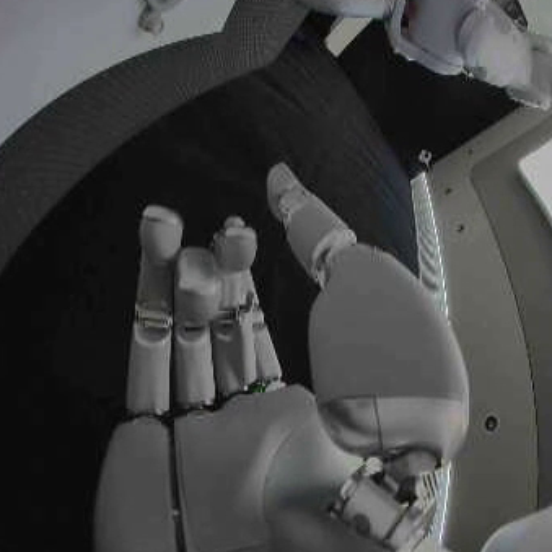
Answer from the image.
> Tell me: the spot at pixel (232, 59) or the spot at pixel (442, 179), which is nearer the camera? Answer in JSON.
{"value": "spot at pixel (232, 59)"}
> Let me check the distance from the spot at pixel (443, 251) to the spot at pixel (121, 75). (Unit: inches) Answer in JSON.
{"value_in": 89.8}
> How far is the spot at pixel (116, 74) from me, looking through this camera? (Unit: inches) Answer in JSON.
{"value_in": 6.1}
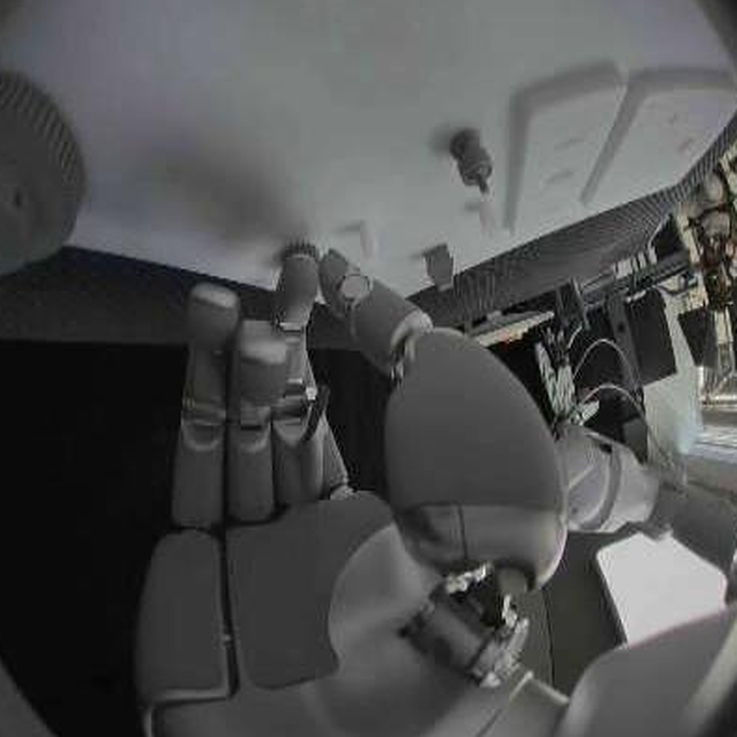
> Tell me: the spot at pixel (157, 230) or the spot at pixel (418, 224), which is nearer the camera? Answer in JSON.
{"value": "spot at pixel (157, 230)"}
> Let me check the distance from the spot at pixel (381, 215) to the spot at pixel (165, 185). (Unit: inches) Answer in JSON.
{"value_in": 4.0}
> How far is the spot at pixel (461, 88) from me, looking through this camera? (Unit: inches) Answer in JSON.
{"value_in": 2.4}
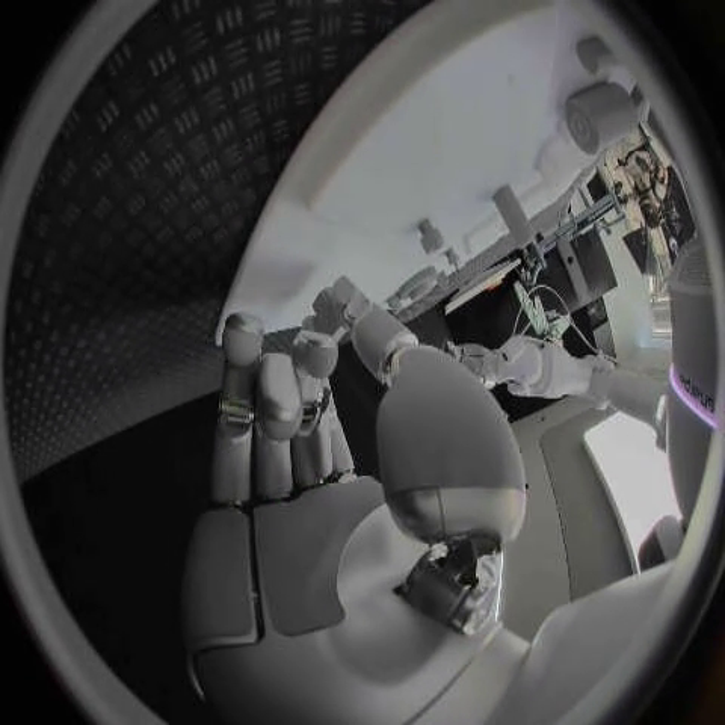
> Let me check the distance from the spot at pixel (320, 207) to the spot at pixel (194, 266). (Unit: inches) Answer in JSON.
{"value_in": 2.4}
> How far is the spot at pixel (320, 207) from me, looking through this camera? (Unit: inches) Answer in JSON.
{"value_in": 2.5}
